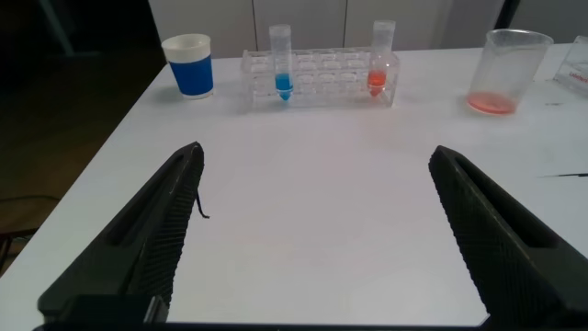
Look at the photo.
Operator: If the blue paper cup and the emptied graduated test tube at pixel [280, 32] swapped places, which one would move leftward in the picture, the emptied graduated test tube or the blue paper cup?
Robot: the emptied graduated test tube
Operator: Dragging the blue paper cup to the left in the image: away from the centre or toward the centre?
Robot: away from the centre
